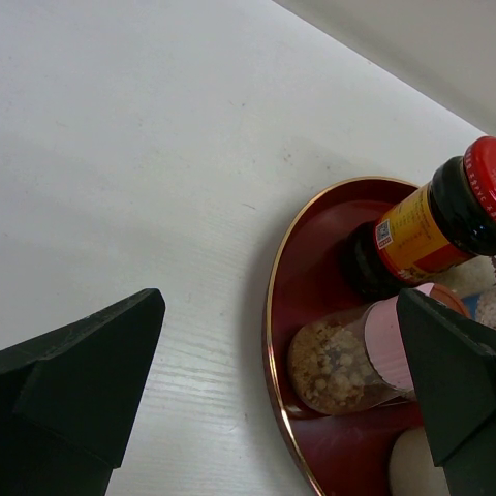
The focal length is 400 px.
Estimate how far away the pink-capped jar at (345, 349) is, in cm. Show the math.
Real size ≈ 5.9 cm
Edges: (336, 313), (362, 409)
Apparent size = sqrt((362 - 336)^2 + (409 - 313)^2) = 99 px
Depth = focal length * real size / apparent size = 400 * 5.9 / 99 = 23.8 cm
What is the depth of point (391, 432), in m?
0.283
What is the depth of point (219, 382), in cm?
24.1
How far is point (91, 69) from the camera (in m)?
0.285
